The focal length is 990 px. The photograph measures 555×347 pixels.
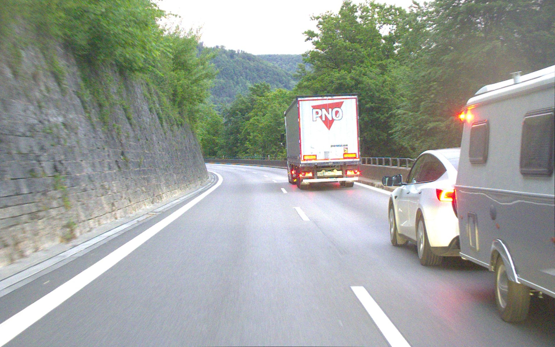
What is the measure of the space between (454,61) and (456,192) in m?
52.0

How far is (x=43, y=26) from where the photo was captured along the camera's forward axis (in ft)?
70.0

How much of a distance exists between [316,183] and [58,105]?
2313 cm

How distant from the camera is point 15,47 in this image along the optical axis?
59.7 feet

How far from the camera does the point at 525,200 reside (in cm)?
808

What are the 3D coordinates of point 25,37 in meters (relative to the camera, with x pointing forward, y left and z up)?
(18.75, 4.74, 2.49)

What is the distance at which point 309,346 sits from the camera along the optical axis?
7995 mm

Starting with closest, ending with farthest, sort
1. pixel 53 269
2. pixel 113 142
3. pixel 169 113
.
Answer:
pixel 53 269 → pixel 113 142 → pixel 169 113

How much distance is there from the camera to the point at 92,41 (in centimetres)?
2475

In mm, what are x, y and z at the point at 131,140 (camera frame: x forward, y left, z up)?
(30132, 4385, 892)

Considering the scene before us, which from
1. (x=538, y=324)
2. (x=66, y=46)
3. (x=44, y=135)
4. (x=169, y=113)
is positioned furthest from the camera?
(x=169, y=113)

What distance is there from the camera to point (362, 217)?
79.0 feet

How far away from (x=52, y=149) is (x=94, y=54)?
6.62 m

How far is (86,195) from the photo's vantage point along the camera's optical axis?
20.7m

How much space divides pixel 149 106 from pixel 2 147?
23250 mm

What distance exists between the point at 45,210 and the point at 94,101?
27.1 feet

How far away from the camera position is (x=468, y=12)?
6214cm

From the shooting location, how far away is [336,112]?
40.6 meters

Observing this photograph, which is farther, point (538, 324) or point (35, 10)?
point (35, 10)

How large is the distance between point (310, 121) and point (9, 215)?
87.4 feet

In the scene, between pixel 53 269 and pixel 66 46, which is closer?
pixel 53 269

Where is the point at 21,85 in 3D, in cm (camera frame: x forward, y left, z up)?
(1797, 461, 152)

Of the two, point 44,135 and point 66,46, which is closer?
point 44,135
